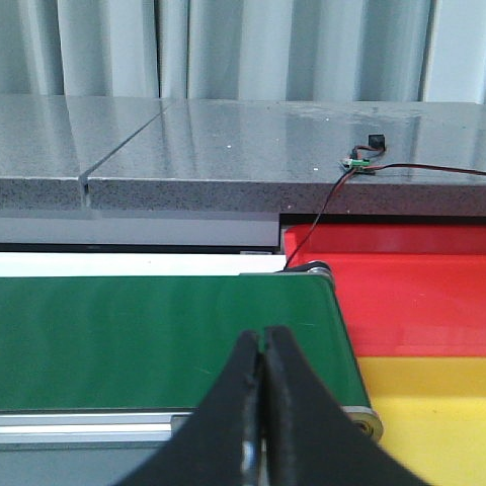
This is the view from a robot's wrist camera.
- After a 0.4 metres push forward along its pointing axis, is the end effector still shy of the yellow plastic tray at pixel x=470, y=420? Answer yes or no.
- no
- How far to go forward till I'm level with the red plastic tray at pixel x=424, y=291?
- 0.369 metres ahead.
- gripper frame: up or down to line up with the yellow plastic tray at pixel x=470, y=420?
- It's down in the gripper's frame.
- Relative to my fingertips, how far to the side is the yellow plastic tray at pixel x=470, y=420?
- Just about 0.143 metres to the right.
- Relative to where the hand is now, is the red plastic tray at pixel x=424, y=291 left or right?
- That's right.
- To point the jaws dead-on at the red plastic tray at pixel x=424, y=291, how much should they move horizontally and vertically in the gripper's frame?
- Go 0.164 metres to the right and 0.170 metres down.
